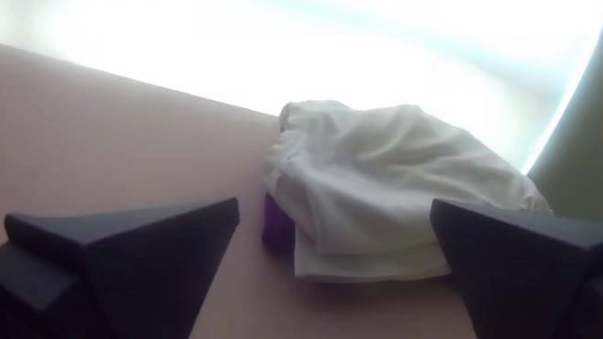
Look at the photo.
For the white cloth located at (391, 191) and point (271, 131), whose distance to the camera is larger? Point (271, 131) sits farther back.
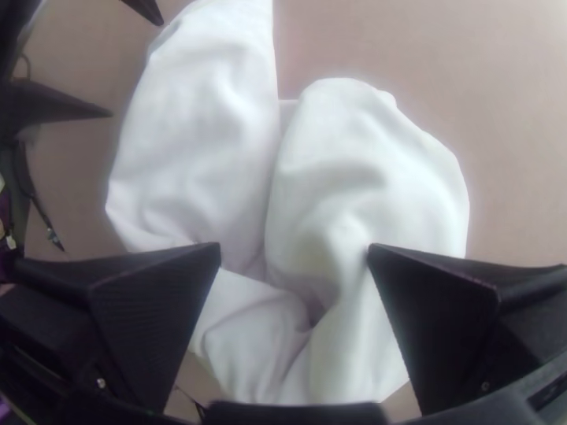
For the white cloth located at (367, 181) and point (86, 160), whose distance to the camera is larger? Point (86, 160) sits farther back.
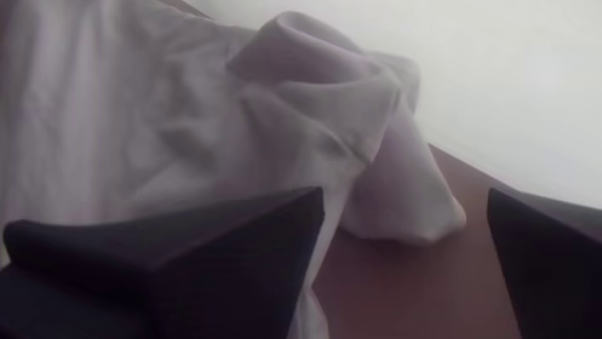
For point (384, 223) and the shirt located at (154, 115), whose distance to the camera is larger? The shirt located at (154, 115) sits farther back.
